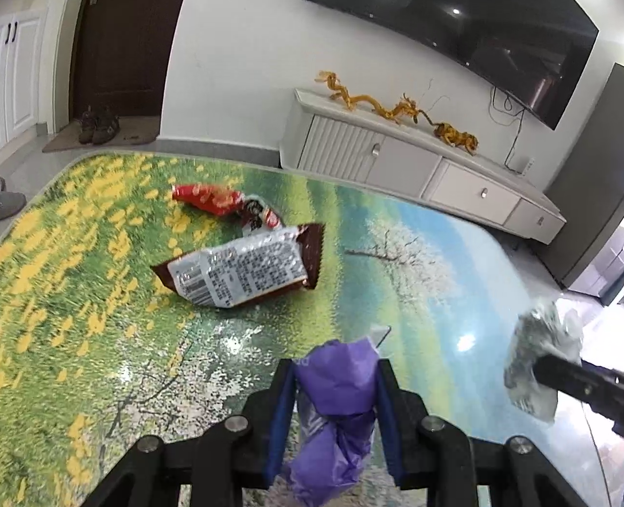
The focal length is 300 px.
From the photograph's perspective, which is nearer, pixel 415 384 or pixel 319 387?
pixel 319 387

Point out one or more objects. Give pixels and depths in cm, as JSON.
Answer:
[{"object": "crumpled purple wrapper", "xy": [335, 414], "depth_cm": 8.8}, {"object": "red wrapper", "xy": [213, 200], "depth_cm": 23.1}, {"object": "white cabinet", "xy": [413, 166], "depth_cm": 118.0}]

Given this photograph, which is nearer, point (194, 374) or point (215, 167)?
point (194, 374)

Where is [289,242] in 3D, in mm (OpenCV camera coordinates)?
(-14, -7, 190)

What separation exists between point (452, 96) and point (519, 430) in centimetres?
152.7

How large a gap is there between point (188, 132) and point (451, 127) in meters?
1.235

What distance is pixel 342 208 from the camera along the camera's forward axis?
31.5 cm

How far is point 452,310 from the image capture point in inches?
9.40

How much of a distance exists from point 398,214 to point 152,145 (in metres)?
1.460

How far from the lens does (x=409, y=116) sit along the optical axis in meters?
1.234

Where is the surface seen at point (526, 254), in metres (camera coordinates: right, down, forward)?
(1.465, -0.039, 1.669)

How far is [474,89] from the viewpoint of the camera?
1208 mm

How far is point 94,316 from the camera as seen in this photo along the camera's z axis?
0.147 m

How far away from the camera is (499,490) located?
4.9 centimetres

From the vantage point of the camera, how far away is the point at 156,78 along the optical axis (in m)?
1.453

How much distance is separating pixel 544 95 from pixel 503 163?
54.3 centimetres

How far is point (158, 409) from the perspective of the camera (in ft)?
0.398

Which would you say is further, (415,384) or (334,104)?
(334,104)
